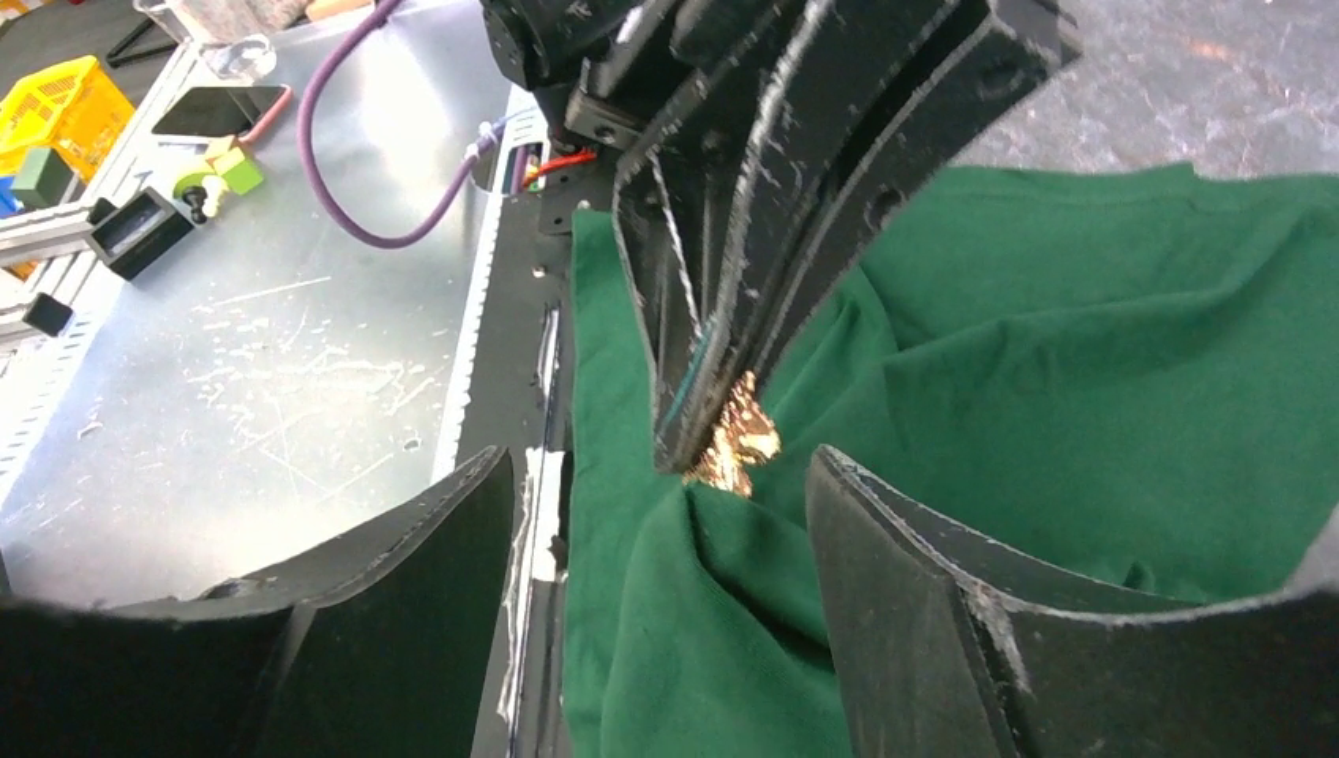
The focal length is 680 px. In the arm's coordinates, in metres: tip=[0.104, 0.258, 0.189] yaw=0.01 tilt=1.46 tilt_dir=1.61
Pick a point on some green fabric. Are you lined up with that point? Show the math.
Green fabric: pixel (1061, 362)
Going straight down, the gripper lands at: (760, 633)
Gap right in the picture ≈ 0.148 m
Gap up in the picture ≈ 0.109 m
Picture right, in the arm's axes = (cos(yaw), sin(yaw)) = (cos(0.01), sin(0.01)) = (1.000, 0.010)
Picture up, in the arm's axes = (-sin(yaw), cos(yaw)) = (-0.010, 1.000)
Move = gap right × picture right + gap up × picture up = 0.148 × (1.000, 0.010) + 0.109 × (-0.010, 1.000) = (0.147, 0.110) m
New position = tip + move = (0.104, 0.258) + (0.147, 0.110) = (0.251, 0.368) m
Length of the move = √(0.147² + 0.110²) = 0.184 m
Lined up (within 0.02 m)? 0.184 ≥ 0.02, so no
